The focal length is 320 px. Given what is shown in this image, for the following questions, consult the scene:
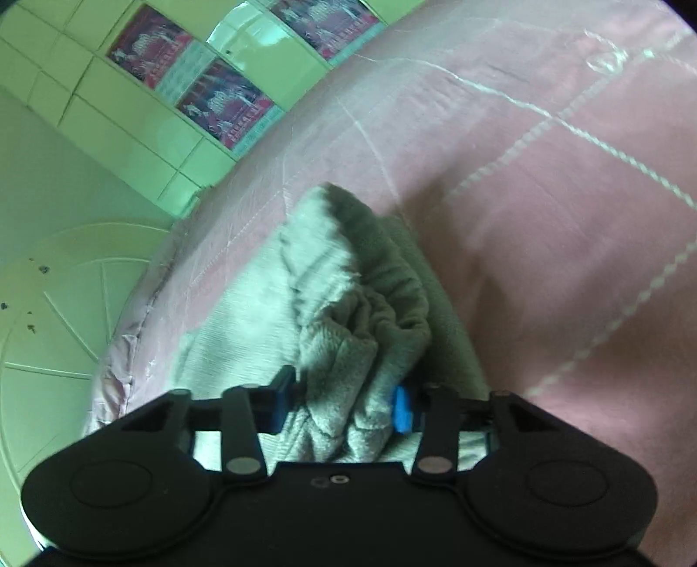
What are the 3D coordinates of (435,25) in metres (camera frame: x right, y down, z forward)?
(0.206, -0.604, 0.509)

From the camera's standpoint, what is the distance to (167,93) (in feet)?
4.496

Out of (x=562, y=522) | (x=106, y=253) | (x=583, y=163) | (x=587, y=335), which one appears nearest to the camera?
(x=562, y=522)

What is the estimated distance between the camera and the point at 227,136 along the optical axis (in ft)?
5.354

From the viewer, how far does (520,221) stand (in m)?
0.163

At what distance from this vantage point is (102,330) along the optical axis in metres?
1.102

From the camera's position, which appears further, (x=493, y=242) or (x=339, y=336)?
(x=493, y=242)

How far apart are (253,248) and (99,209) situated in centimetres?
158.7

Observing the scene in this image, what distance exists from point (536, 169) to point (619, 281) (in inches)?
4.05

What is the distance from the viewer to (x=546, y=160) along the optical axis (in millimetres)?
167

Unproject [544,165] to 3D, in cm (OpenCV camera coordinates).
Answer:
(13.0, -8.5, 16.7)

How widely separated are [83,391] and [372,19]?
7.158 feet

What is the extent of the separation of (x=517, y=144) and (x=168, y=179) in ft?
6.768

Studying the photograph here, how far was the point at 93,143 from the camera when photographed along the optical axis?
142.9 cm

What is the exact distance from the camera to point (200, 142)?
162.2cm

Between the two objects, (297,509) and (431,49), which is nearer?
(297,509)

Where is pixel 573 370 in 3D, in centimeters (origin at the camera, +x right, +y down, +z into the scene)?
(9.3, 2.9, 10.5)

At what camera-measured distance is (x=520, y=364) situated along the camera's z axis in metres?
0.124

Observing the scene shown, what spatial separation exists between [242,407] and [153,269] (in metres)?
1.251

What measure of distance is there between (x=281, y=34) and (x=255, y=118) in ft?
1.706

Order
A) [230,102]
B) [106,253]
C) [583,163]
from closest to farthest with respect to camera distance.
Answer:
1. [583,163]
2. [106,253]
3. [230,102]

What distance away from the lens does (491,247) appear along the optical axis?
0.169 metres

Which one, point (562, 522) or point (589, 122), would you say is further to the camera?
point (589, 122)
